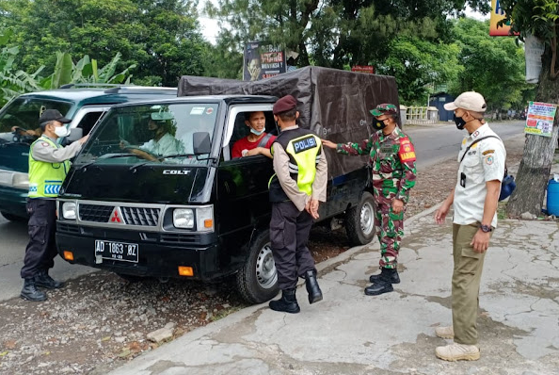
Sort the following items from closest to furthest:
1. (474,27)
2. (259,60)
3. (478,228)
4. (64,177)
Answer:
(478,228) < (64,177) < (259,60) < (474,27)

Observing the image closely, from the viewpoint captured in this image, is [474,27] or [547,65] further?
[474,27]

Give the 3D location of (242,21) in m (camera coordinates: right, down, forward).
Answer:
(-1.34, -6.01, 19.22)

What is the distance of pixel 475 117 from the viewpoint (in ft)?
12.4

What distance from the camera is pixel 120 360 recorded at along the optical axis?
157 inches

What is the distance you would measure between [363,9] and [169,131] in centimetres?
1471

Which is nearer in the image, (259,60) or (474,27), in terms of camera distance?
(259,60)

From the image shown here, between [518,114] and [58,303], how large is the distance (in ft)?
259

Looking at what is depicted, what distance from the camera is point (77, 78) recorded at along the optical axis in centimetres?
1382

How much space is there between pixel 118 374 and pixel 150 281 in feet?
6.72

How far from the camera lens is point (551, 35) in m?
7.50

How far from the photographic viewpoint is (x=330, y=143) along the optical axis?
5.30m

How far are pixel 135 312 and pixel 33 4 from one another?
1232 inches

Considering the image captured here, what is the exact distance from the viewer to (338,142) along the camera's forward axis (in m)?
6.06

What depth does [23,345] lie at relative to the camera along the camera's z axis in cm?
423

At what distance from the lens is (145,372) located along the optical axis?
3.59 meters

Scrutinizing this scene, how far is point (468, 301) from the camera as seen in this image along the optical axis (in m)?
3.74

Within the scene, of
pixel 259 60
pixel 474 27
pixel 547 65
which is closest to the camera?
pixel 547 65

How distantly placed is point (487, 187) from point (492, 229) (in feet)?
0.96

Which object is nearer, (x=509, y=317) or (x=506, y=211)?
(x=509, y=317)

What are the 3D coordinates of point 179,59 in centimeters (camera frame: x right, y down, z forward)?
(-562, -716, 2985)

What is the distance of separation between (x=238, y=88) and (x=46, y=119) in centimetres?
204

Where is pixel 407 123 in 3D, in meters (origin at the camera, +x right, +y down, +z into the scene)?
(10.57, -5.23, 43.73)
